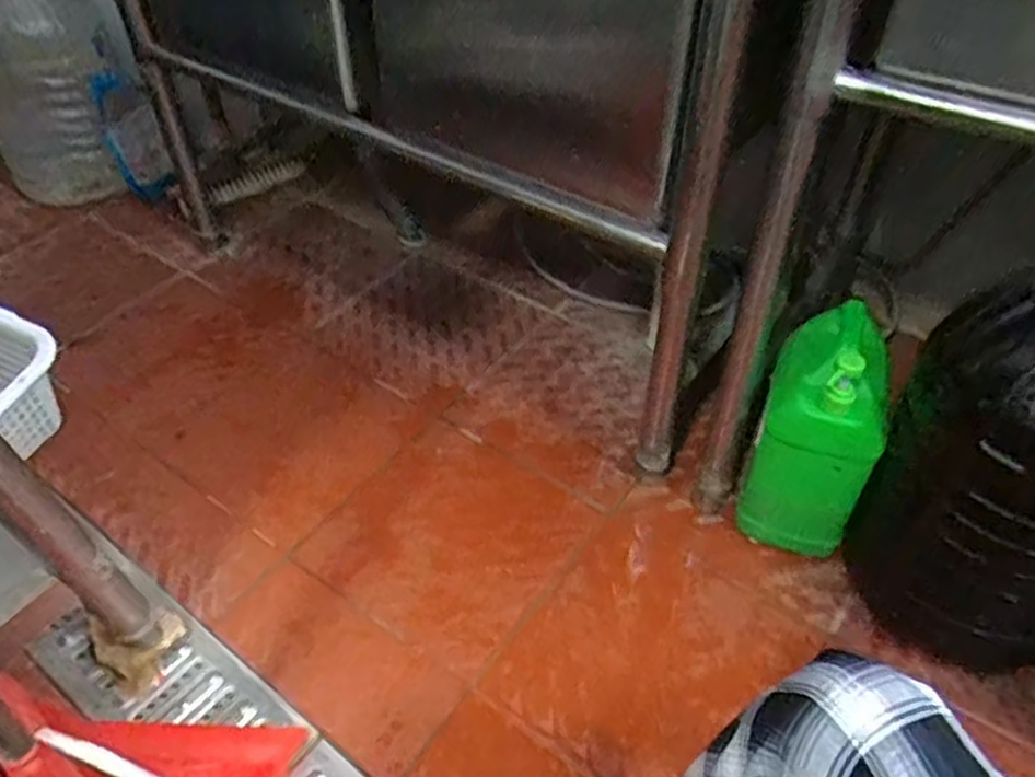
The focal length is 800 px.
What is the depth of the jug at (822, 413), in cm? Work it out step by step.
Edge pixels: (858, 300), (788, 552)
Real span ≈ 30.7 cm
Apparent span = sqrt((858 - 788)^2 + (552 - 300)^2) = 262 px
Distance = focal length * real span / apparent span = 800 * 30.7 / 262 = 93.7 cm
